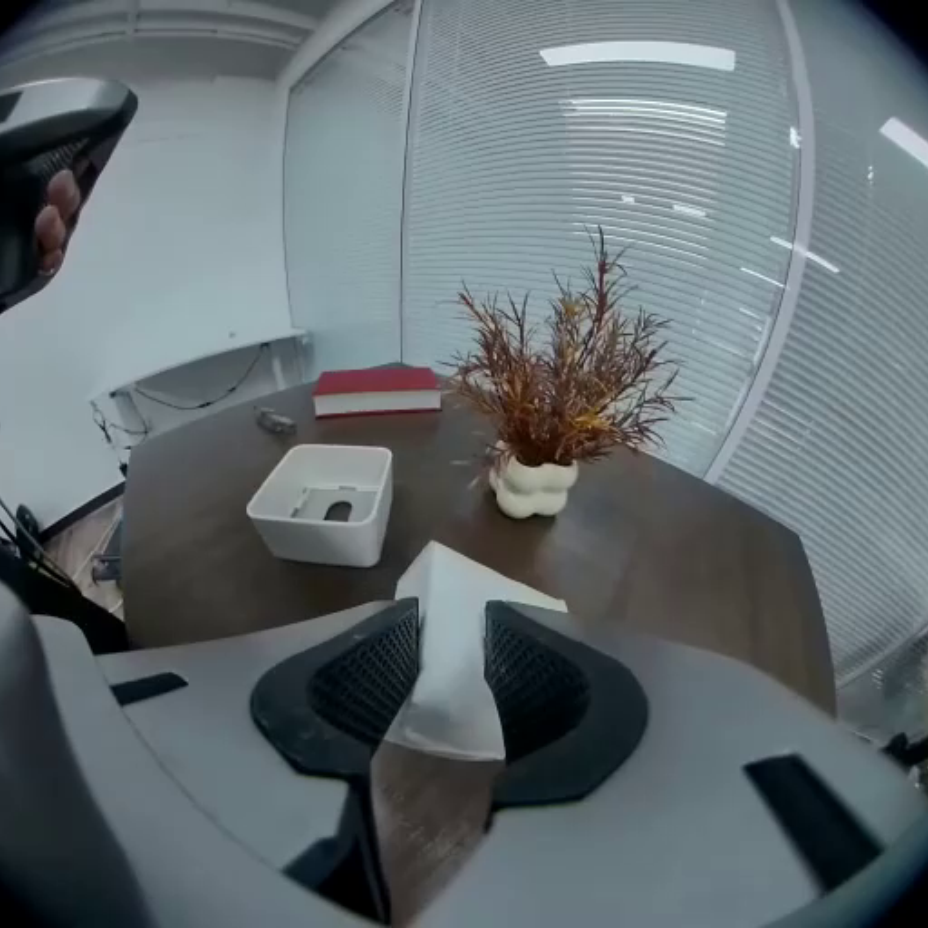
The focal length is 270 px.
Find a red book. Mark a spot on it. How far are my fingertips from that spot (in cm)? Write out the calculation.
Where the fingertips would meet: pixel (433, 591), depth ≈ 10.7 cm
Red book: pixel (374, 388), depth ≈ 53.4 cm
Ahead = object depth - fingertip depth = 53.4 - 10.7 = 42.7 cm
Right of the fingertips ≈ -14.8 cm
Down from the fingertips ≈ -20.4 cm
Distance = √(ahead² + right² + down²) = √(42.7² + (-14.8)² + (-20.4)²) = 49.6 cm
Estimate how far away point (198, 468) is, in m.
0.358
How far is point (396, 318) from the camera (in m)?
0.942
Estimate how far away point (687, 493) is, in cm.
39.0
